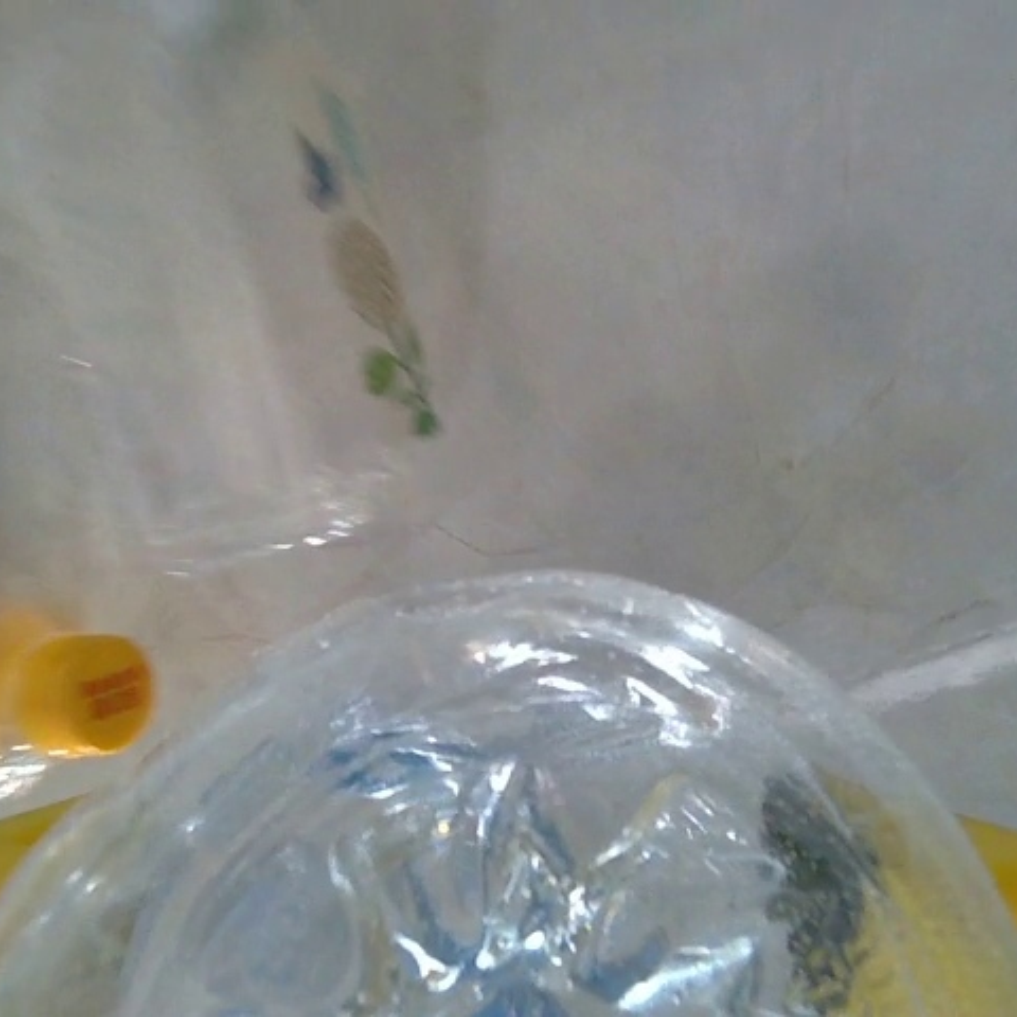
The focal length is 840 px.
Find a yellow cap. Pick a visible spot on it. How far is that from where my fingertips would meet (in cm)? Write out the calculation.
Where the fingertips would meet: pixel (458, 825), depth ≈ 9.3 cm
Yellow cap: pixel (81, 689), depth ≈ 20.2 cm
Ahead = object depth − fingertip depth = 20.2 − 9.3 = 10.9 cm
Right of the fingertips ≈ -9.0 cm
Down from the fingertips ≈ 0.8 cm
Total distance = √(ahead² + right² + down²) = √(10.9² + (-9.0)² + 0.8²) = 14.2 cm
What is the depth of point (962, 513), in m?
0.15
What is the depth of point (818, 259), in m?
0.15
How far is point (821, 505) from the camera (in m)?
0.16
